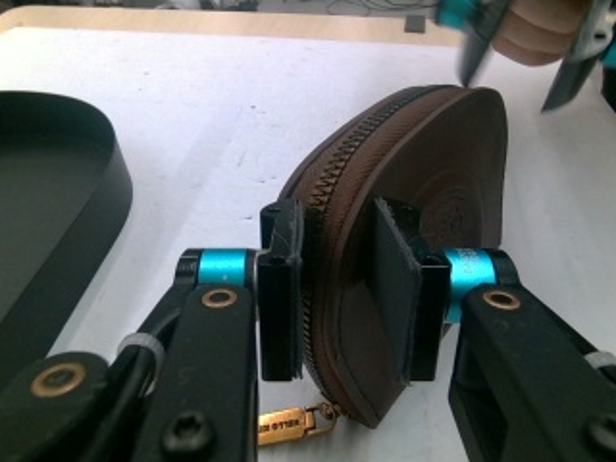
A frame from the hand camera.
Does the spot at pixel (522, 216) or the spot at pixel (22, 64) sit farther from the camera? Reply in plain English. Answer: The spot at pixel (22, 64) sits farther back.
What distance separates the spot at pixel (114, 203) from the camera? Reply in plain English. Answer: Somewhere near 7.6 inches.
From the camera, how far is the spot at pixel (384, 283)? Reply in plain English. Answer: It's roughly 3.5 inches from the lens.
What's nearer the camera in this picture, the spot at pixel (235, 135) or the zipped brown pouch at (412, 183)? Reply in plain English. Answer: It looks like the zipped brown pouch at (412, 183) is nearer.
